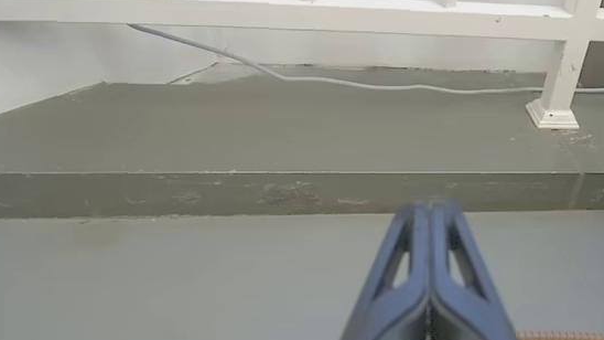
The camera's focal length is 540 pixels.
closest to cam between the spot at pixel (160, 120) and the spot at pixel (257, 303)? Use a full sentence.
Between the spot at pixel (257, 303) and the spot at pixel (160, 120), the nearer to the camera turns out to be the spot at pixel (257, 303).
What's the depth of the spot at pixel (9, 319) in this frame (cm)? Round it. Use a full sentence.
Relative to the camera, the spot at pixel (9, 319) sits at a depth of 67 cm.
When you look at this photo, can you tell me which of the two, the spot at pixel (55, 149) or the spot at pixel (138, 75), is positioned farther away from the camera that took it? Use a full sentence.
As for the spot at pixel (55, 149) and the spot at pixel (138, 75), the farther away is the spot at pixel (138, 75).
